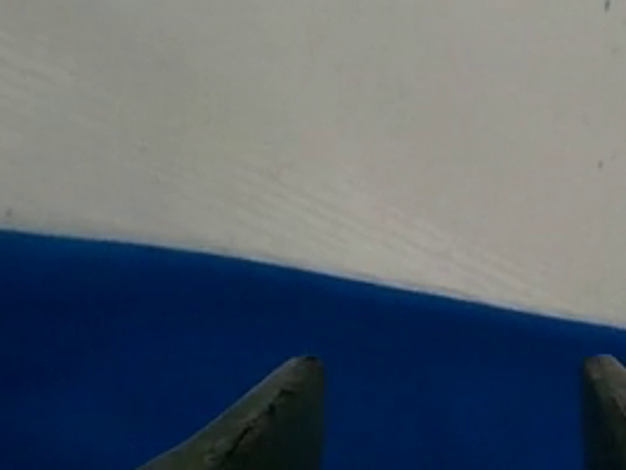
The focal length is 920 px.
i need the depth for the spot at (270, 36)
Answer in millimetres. 311
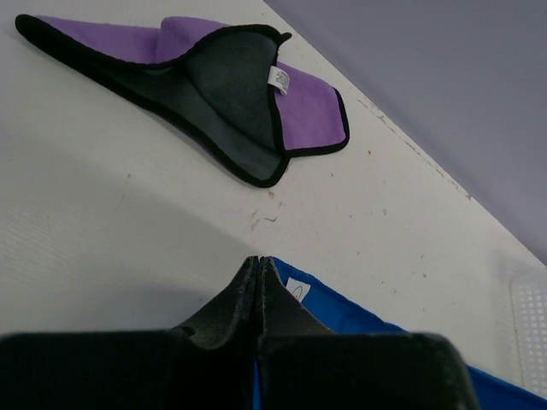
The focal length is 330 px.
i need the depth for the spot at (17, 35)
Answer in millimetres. 268
